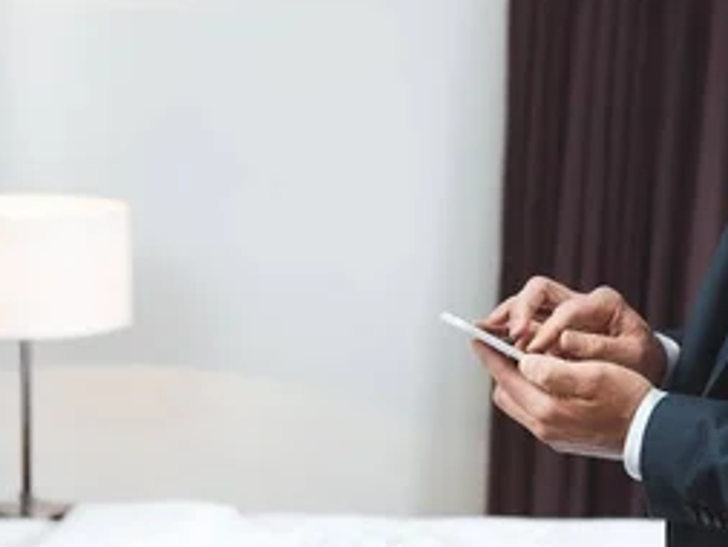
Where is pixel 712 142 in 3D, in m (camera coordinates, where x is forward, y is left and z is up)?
(4.04, -0.74, 0.28)

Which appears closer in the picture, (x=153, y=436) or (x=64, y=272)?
(x=64, y=272)

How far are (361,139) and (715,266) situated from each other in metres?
2.94

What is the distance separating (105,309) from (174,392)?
2.22ft

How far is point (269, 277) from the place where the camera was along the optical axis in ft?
14.5

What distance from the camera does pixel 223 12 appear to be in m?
4.38

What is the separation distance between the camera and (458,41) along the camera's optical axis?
14.1 ft

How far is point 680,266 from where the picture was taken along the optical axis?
4.11 metres

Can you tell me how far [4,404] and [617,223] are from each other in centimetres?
149

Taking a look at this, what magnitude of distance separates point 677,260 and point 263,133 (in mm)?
992

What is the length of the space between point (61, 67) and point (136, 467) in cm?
94

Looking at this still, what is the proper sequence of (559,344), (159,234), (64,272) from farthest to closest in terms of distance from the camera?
(159,234)
(64,272)
(559,344)

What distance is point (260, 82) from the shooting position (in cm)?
437

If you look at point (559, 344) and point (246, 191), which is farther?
point (246, 191)

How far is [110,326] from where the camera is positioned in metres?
3.89

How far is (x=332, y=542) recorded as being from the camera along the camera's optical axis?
10.5 ft

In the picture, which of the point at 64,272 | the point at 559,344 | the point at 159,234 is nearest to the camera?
the point at 559,344

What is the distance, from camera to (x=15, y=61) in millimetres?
4420

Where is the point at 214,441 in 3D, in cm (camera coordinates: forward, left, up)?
(449, 35, -39)

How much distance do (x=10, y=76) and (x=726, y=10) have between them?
1626 mm

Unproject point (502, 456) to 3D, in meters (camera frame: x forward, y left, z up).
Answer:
(4.32, -0.31, -0.42)

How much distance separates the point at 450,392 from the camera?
14.5 ft

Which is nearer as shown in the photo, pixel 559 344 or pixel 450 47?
pixel 559 344
